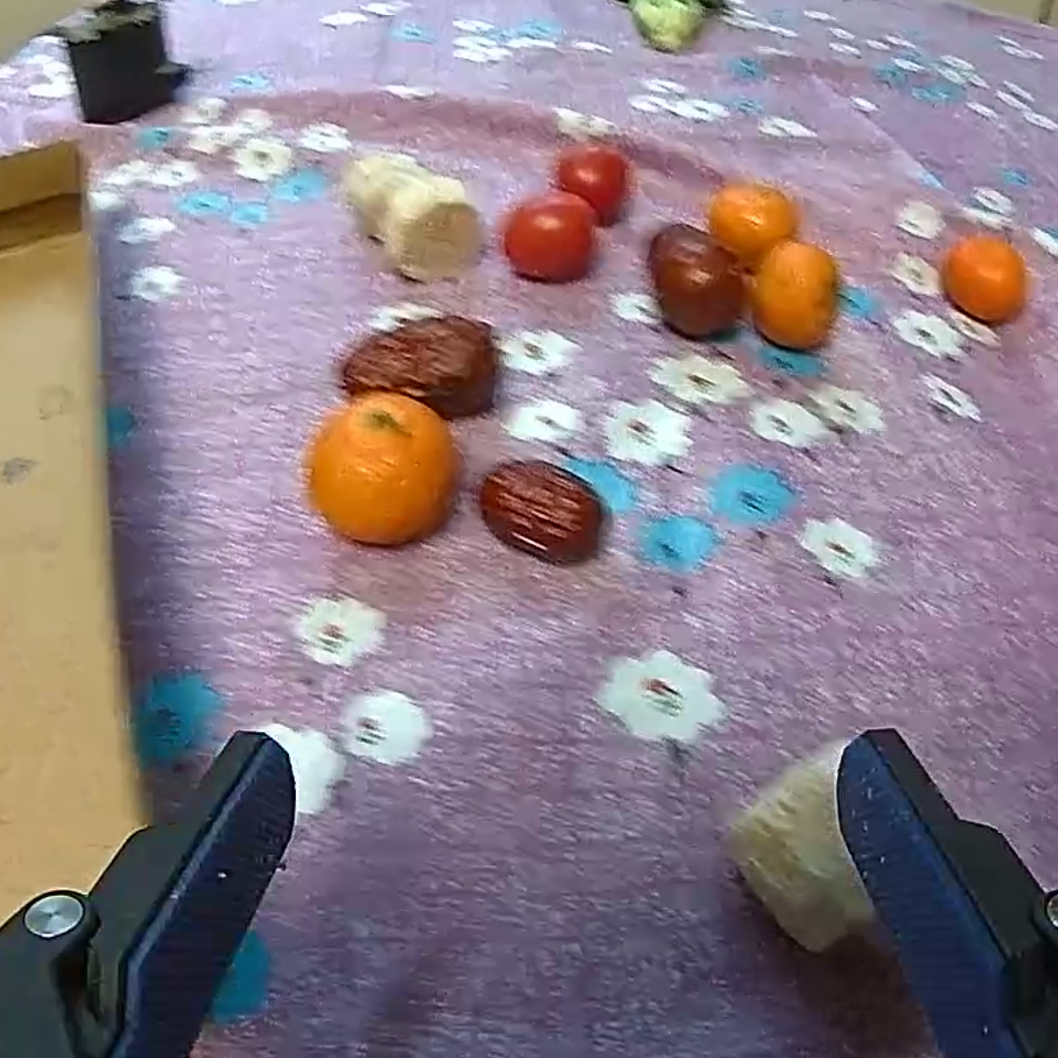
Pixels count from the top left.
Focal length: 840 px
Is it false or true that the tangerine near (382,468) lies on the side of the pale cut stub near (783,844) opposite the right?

true

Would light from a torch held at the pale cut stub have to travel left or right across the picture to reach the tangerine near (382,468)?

left

